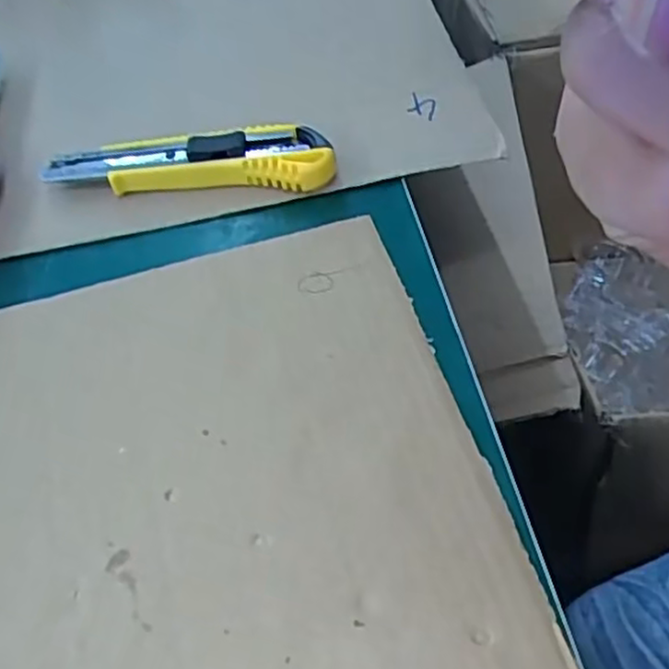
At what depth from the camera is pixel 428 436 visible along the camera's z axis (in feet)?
0.914

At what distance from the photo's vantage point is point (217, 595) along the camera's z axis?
0.250m

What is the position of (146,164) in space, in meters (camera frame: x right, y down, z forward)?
(-0.095, -0.087, 0.359)

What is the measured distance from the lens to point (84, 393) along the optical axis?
29.6 cm

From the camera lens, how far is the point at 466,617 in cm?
24.1

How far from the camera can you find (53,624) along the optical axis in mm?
249

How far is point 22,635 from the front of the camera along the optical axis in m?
0.247

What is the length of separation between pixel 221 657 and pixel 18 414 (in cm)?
13.2

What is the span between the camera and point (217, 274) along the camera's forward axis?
32.9cm

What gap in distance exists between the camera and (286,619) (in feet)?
0.799

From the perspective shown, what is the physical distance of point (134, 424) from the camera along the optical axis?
0.951 ft

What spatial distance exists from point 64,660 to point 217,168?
22.5cm

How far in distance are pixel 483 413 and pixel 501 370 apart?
192 mm

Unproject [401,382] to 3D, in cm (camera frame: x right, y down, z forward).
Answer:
(2.8, 2.0, 29.5)

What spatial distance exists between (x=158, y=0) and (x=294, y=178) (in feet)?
0.754

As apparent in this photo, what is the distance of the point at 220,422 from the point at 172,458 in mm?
23

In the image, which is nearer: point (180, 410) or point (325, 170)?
point (180, 410)

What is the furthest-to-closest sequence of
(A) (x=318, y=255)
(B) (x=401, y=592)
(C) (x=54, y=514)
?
(A) (x=318, y=255) → (C) (x=54, y=514) → (B) (x=401, y=592)

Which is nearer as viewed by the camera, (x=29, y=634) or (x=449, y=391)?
(x=29, y=634)

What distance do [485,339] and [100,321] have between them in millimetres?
266

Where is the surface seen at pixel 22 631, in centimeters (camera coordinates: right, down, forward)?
(-11.0, 10.4, 24.8)

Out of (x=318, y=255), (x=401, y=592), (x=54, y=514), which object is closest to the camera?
(x=401, y=592)

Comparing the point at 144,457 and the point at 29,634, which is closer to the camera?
the point at 29,634
